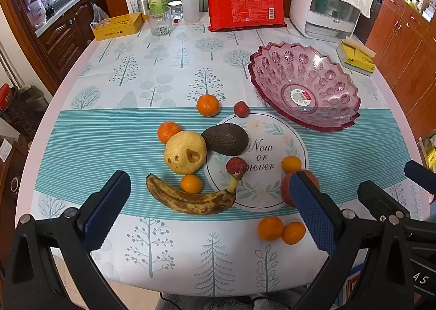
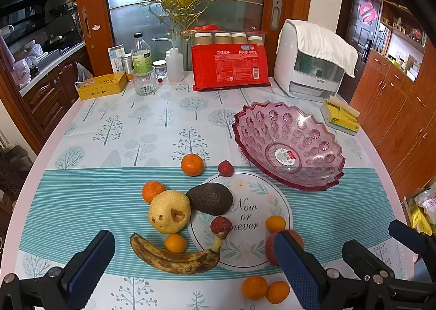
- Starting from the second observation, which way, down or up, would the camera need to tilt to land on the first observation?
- Down
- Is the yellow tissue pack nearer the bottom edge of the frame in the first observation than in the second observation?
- No
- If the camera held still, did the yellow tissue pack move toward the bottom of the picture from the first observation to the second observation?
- Yes
